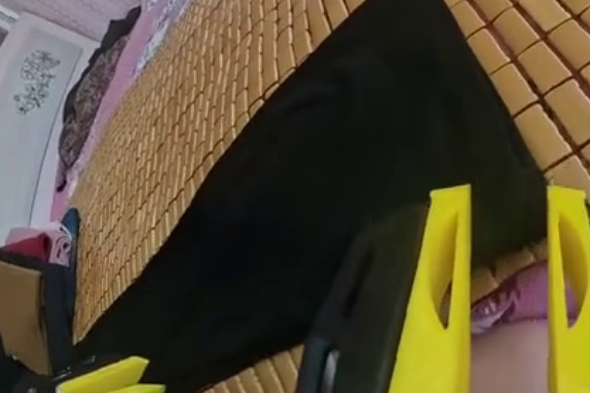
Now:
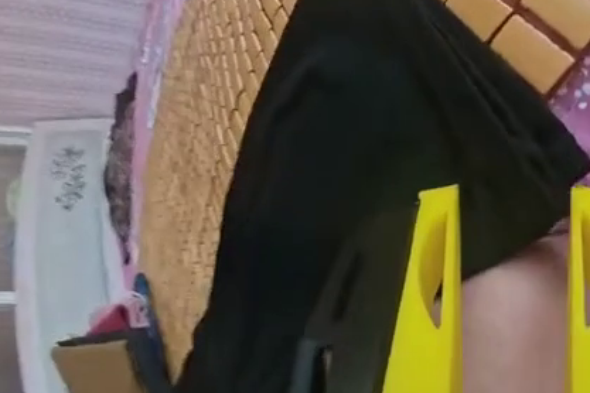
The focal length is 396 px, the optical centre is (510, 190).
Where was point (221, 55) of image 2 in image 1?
[257, 36]
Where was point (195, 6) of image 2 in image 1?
out of view
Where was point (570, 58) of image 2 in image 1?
out of view
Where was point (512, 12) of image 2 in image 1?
out of view
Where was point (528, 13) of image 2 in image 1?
out of view
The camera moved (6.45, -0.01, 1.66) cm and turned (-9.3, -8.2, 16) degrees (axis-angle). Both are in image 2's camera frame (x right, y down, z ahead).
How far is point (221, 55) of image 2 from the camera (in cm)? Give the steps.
Same point in image 1: (257, 36)
Lens distortion: too large to triangulate
Depth ≈ 41.2 cm
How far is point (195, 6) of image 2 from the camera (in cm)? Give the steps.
Same point in image 1: out of view, so can't triangulate
Depth ≈ 54.5 cm
